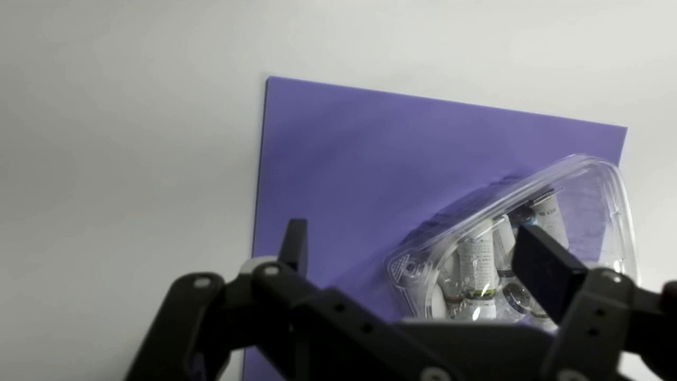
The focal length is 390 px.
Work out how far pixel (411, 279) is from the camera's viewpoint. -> 11.7 in
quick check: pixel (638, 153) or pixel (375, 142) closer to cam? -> pixel (375, 142)
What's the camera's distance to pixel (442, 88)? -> 11.4 in
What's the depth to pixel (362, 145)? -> 11.0 in
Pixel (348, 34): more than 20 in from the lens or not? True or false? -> false
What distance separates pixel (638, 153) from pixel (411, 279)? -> 10.1 in
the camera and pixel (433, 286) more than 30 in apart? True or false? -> false
